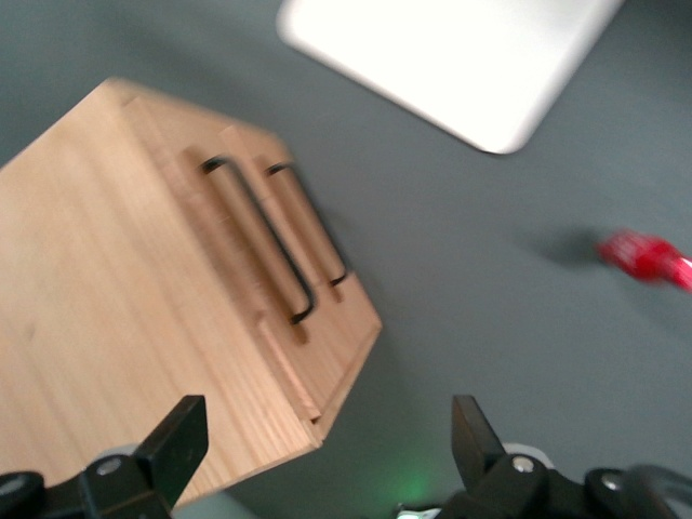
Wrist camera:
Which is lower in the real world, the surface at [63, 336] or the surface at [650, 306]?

the surface at [650, 306]

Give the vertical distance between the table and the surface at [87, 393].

32.5 cm

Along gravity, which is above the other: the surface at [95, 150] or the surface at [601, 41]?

the surface at [95, 150]

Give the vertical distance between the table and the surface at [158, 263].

32.7 cm

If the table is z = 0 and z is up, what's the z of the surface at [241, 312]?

32.3 cm

